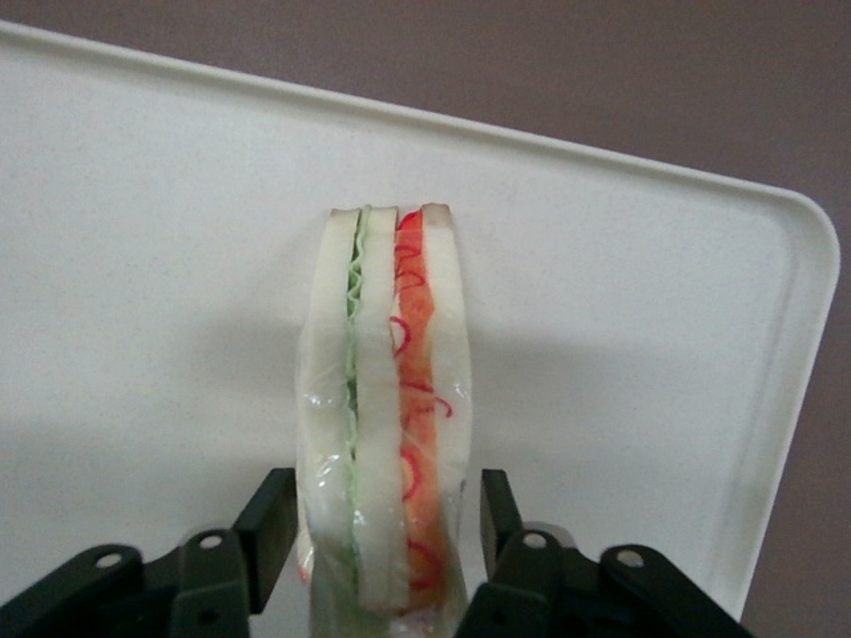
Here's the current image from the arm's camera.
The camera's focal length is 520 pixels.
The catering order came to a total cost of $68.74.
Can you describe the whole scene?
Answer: A wrapped sandwich with green and orange-red fillings sits on a pale tray with a raised rim and a rounded corner. Two black gripper fingers reach in from the bottom, one on each side of it. The surface beyond the tray is a plain brownish colour.
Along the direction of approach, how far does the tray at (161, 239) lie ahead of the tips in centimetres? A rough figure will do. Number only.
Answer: 4
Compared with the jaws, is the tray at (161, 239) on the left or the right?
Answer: left
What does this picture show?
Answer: It shows a sandwich in clear wrapping on an off-white tray, between the two black fingers of a gripper.
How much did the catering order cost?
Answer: $68.74
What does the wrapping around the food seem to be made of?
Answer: Clear plastic film
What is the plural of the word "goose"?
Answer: Geese
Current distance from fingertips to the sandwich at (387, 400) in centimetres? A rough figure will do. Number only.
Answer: 4
